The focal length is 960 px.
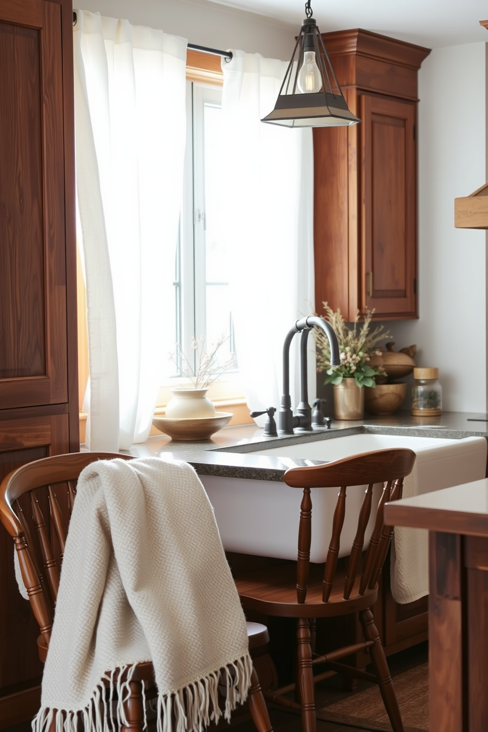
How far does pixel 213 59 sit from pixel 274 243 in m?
0.73

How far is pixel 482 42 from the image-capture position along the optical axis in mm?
4043

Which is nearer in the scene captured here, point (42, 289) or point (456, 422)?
point (42, 289)

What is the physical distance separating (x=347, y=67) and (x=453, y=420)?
1.49m

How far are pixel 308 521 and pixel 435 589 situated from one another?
710 mm

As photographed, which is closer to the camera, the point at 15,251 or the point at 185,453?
the point at 15,251

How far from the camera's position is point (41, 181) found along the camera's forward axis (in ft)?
8.36

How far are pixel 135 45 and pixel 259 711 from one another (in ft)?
7.04

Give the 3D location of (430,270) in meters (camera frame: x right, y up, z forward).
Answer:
(0.82, 0.42, 4.24)

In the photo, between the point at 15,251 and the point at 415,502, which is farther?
the point at 15,251

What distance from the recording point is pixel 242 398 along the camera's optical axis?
12.7 ft

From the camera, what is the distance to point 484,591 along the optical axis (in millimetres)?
1698

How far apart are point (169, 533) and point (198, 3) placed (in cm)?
216

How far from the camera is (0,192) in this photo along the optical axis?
8.04 feet

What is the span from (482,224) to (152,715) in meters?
1.76

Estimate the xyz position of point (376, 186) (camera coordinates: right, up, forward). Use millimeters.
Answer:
(550, 748, 4008)

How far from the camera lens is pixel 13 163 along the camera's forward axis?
2.47 metres

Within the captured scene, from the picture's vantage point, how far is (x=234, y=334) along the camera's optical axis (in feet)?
12.1

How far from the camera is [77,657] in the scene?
208 cm

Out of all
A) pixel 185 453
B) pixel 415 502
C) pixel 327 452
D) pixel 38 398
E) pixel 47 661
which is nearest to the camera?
pixel 415 502

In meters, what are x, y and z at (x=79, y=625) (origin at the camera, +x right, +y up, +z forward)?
(-0.36, -0.57, 2.11)

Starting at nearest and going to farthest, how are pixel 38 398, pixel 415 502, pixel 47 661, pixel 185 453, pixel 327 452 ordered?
pixel 415 502, pixel 47 661, pixel 38 398, pixel 185 453, pixel 327 452

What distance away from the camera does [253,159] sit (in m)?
3.65
